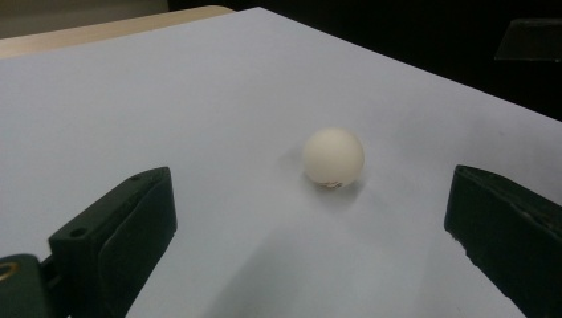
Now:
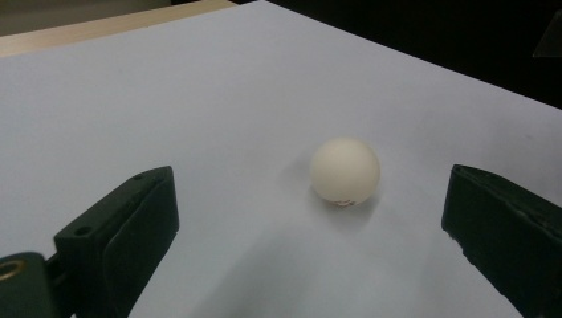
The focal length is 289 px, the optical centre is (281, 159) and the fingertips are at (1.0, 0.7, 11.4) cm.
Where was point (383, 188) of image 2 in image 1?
[368, 174]
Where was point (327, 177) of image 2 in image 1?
[318, 161]
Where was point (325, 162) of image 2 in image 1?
[316, 149]
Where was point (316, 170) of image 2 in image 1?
[308, 156]
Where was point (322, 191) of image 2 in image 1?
[313, 175]
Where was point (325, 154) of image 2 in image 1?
[316, 142]
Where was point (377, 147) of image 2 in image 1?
[362, 138]
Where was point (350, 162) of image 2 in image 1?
[338, 148]
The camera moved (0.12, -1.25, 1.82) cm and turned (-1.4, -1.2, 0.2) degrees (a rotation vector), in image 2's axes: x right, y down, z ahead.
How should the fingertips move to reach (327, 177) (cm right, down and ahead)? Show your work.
Match in image 1: (318, 161)
Lens distortion: small
With the camera's turn undone = (318, 161) rotated by (1.4, 1.2, -0.2) degrees = (324, 154)
Parallax in y = 154 - 177 = -23 px
Pixels from centre = 154 - 159 = -5 px
Depth = (focal length * move down - pixels from centre * move ahead) / parallax = (289 * (-1.25) - (-5) * 1.82) / (-23) = (-361.25 - (-9.1)) / (-23) = -352.15 / (-23) = 15.3 cm
Right of the camera = (x - centre x) * depth / focal length = (327 - 281) * 15.3 / 289 = 2.4 cm
Down from the camera = (y - centre y) * depth / focal length = (177 - 159) * 15.3 / 289 = 1.0 cm
Offset = (right, down, depth) - fingertips = (2.4, 1.0, 15.3) - (1.0, 0.7, 11.4) = (1.4, 0.3, 3.9) cm
Would the fingertips close on that exact spot? no
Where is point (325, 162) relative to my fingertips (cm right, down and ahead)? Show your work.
Match in image 1: (316, 149)
Lens distortion: small
With the camera's turn undone = (316, 149) rotated by (1.4, 1.2, -0.2) degrees = (322, 142)
Parallax in y = 142 - 162 = -20 px
Pixels from centre = 142 - 159 = -17 px
Depth = (focal length * move down - pixels from centre * move ahead) / parallax = (289 * (-1.25) - (-17) * 1.82) / (-20) = (-361.25 - (-30.94)) / (-20) = -330.31 / (-20) = 16.5 cm
Right of the camera = (x - centre x) * depth / focal length = (325 - 281) * 16.5 / 289 = 2.5 cm
Down from the camera = (y - centre y) * depth / focal length = (162 - 159) * 16.5 / 289 = 0.2 cm
Offset = (right, down, depth) - fingertips = (2.5, 0.2, 16.5) - (1.0, 0.7, 11.4) = (1.5, -0.5, 5.1) cm
Would the fingertips close on that exact spot? no
